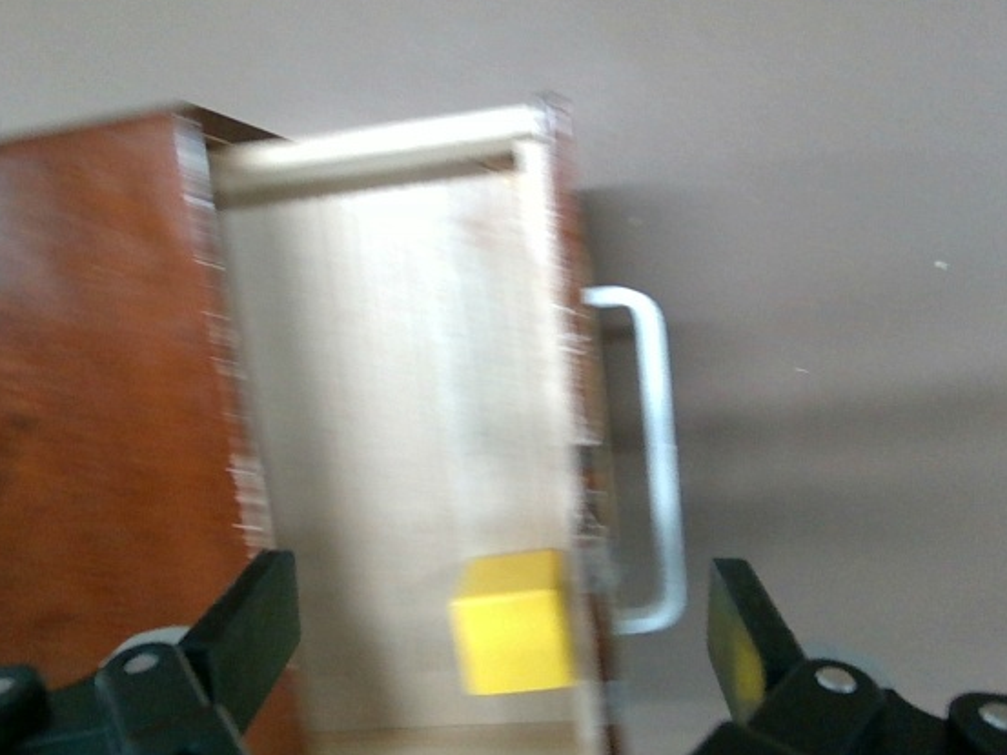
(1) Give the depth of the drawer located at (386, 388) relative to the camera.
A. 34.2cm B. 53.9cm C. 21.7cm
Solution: A.
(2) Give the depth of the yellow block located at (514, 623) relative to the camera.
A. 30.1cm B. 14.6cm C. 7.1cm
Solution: A.
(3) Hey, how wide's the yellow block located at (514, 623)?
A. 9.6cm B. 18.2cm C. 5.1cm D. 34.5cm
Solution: C.
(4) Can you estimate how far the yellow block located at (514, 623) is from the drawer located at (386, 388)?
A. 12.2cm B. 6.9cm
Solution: A.
